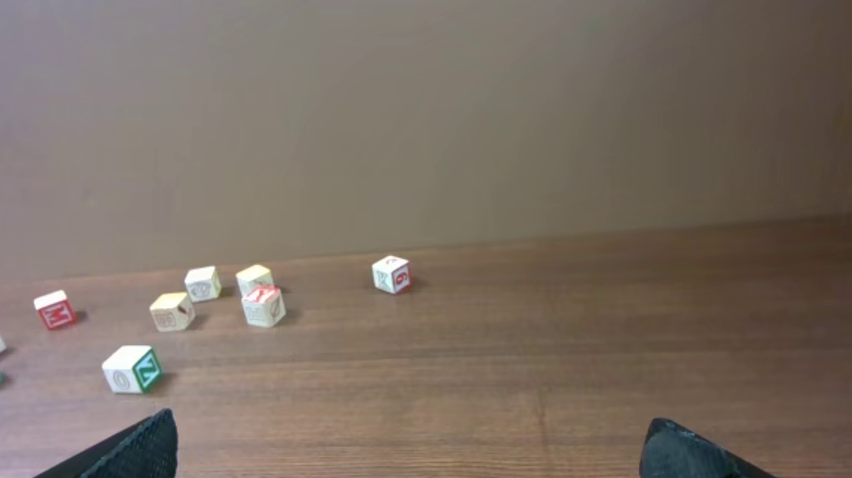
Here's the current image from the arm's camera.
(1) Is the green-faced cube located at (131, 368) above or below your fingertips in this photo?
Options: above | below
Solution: above
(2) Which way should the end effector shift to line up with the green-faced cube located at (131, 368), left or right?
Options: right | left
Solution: left
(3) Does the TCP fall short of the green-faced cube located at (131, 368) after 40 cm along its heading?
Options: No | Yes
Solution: No
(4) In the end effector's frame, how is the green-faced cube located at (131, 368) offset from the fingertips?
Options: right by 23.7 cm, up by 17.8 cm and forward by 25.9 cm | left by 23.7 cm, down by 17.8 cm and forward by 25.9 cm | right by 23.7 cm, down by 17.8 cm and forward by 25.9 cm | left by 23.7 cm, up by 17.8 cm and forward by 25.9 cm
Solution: left by 23.7 cm, down by 17.8 cm and forward by 25.9 cm
